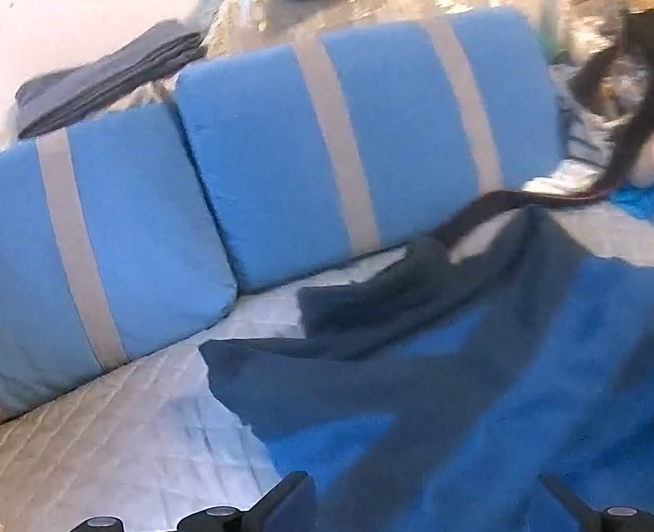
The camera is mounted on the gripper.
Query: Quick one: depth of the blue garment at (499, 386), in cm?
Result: approximately 45.6 centimetres
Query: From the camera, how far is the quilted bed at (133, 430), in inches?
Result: approximately 23.3 inches
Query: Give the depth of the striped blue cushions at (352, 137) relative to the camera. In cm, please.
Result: approximately 74.2 centimetres
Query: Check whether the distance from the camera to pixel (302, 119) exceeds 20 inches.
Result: yes
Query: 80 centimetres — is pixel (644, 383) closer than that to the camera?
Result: yes
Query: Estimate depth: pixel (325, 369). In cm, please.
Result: approximately 52.7 centimetres
